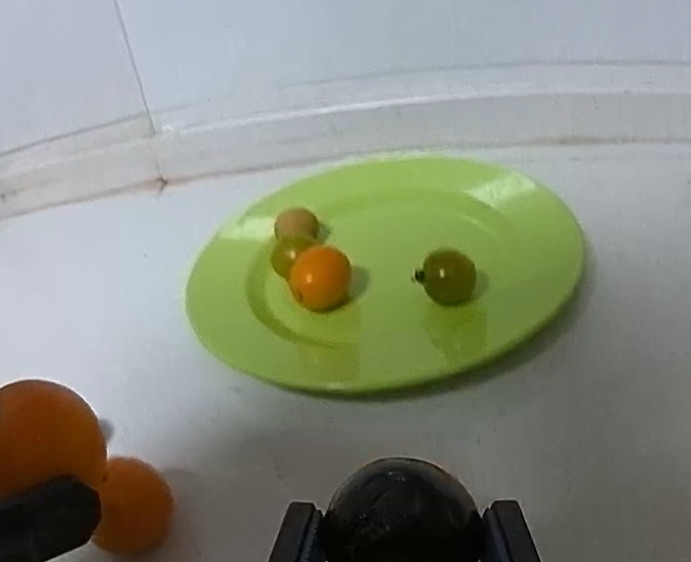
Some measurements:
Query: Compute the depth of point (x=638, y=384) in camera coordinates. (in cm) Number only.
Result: 25.5
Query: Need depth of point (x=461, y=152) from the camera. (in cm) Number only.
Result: 47.5
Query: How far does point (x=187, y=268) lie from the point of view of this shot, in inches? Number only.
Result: 16.0
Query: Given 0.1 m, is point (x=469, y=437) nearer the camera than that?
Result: no
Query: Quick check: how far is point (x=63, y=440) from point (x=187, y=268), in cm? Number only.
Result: 27.4
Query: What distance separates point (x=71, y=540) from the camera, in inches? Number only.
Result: 5.2
